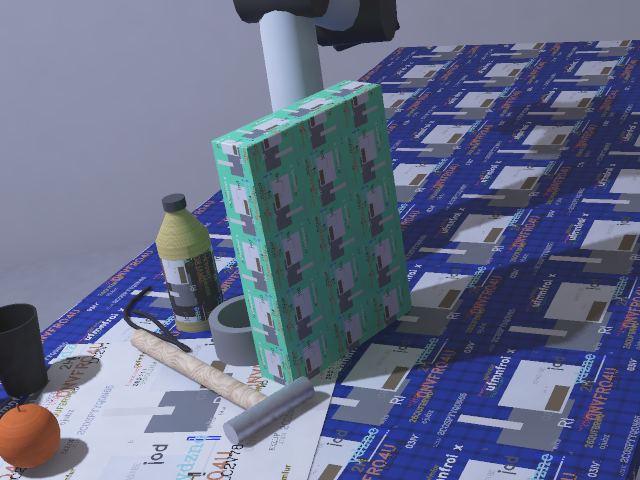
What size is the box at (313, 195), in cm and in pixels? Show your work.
Real size ≈ 30.8 cm
Opposite edges: (294, 103), (347, 353)
Size in the image = √((347 - 294)² + (353 - 103)²) = 256 px
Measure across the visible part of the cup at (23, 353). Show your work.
Real size ≈ 11.4 cm
Opposite edges: (23, 395), (24, 303)
Size in the image = √((24 - 23)² + (395 - 303)²) = 92 px
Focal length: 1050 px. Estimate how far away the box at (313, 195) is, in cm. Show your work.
Depth = focal length · real size / size in the image = 1050 · 30.8 / 256 = 126.3 cm
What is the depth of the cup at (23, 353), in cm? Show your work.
Depth = focal length · real size / size in the image = 1050 · 11.4 / 92 = 130.1 cm
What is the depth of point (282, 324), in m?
1.17
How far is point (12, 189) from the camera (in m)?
3.87
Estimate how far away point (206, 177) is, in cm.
392.3
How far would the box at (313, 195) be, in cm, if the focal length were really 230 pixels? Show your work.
Depth = focal length · real size / size in the image = 230 · 30.8 / 256 = 27.7 cm
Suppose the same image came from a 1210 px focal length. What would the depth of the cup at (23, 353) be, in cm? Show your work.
Depth = focal length · real size / size in the image = 1210 · 11.4 / 92 = 149.9 cm
